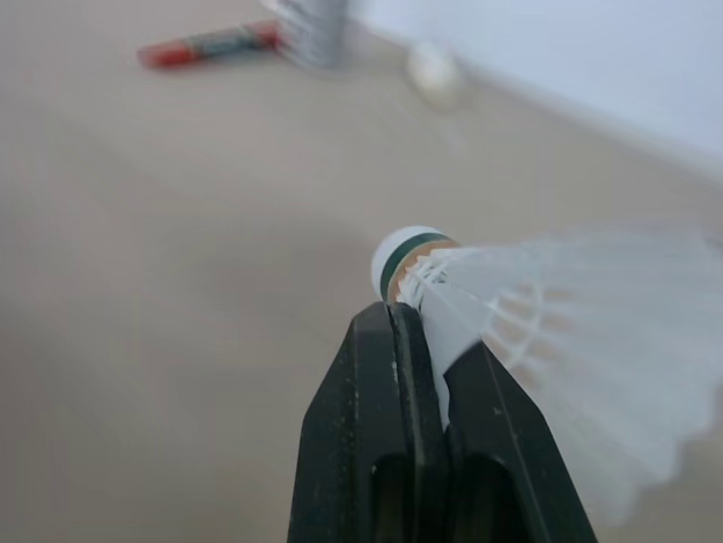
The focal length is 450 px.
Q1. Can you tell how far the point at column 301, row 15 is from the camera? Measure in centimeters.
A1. 38.3 cm or so.

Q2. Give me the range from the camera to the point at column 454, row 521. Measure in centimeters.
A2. It's 6.1 cm away.

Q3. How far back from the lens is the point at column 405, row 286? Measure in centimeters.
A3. Around 10.1 cm.

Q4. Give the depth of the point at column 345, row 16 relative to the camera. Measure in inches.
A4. 14.8 in from the camera.

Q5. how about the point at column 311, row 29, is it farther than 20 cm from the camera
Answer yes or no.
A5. yes

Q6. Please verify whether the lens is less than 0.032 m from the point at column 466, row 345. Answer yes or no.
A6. no

